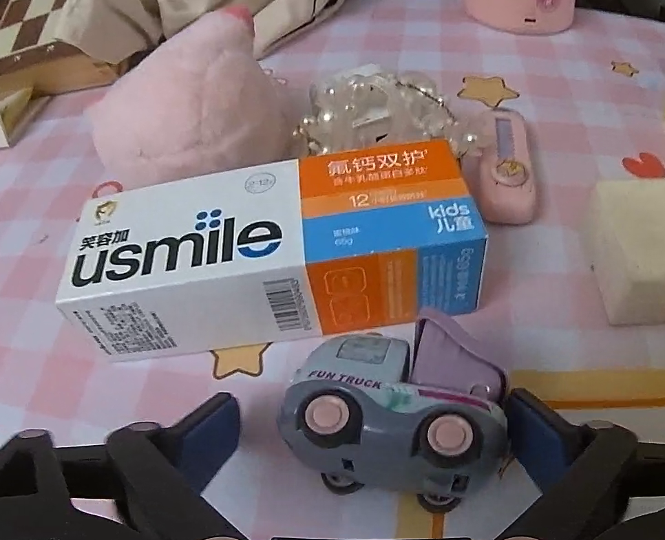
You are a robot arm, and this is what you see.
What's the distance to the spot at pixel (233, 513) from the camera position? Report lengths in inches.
5.8
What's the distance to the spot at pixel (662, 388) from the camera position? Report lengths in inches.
6.0
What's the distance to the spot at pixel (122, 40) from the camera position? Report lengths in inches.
12.2
